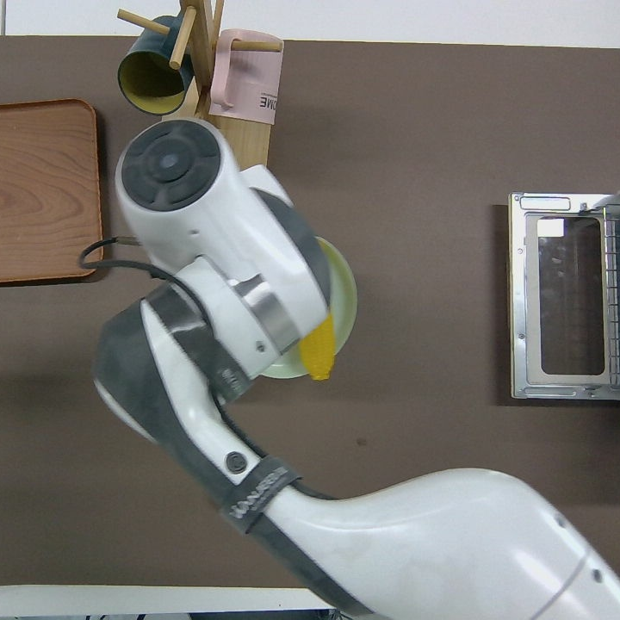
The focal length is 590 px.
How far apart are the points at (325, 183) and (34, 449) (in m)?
0.568
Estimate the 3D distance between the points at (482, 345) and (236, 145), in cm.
46.1
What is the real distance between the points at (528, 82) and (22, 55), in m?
0.757
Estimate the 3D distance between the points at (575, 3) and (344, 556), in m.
0.933
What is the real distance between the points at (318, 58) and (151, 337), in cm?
65.3
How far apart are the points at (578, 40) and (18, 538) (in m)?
1.092
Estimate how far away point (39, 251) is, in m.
0.849
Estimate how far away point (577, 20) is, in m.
0.890
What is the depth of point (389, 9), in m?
0.892
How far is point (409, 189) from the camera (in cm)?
87.4
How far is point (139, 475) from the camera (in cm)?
83.5
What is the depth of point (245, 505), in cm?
36.6
